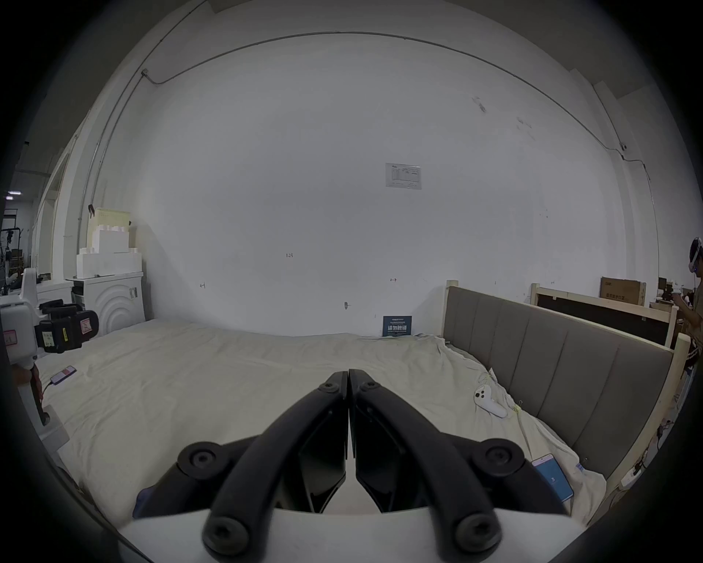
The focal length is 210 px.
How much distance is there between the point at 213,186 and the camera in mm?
1107

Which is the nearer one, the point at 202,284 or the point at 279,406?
the point at 279,406

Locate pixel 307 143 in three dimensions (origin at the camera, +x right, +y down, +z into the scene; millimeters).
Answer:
(-278, -867, 1104)

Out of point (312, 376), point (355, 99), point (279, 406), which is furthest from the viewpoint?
point (355, 99)

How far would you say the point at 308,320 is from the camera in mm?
1204

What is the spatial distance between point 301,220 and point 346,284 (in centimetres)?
45.7

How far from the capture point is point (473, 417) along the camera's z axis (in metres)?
0.432

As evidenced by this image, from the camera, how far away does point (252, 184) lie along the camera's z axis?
3.671ft

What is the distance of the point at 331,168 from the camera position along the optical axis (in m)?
1.128

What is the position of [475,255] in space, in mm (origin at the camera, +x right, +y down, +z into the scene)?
(803, -174, 1195)

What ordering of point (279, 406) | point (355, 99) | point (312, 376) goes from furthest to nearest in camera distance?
1. point (355, 99)
2. point (312, 376)
3. point (279, 406)

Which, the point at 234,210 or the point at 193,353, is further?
the point at 234,210

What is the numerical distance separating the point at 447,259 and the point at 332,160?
0.931 m

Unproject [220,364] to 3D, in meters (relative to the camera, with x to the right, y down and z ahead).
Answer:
(-0.531, 0.334, 0.694)

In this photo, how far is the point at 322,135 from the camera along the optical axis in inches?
43.36

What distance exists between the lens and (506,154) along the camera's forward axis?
112.1 centimetres

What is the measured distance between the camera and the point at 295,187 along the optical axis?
1132mm

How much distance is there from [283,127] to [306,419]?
5.061 feet

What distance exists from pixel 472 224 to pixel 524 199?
609mm

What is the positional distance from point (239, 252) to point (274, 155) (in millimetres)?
654

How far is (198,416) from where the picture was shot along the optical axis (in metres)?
0.387

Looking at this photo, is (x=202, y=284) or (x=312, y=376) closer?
(x=312, y=376)

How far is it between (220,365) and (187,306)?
32.80 inches
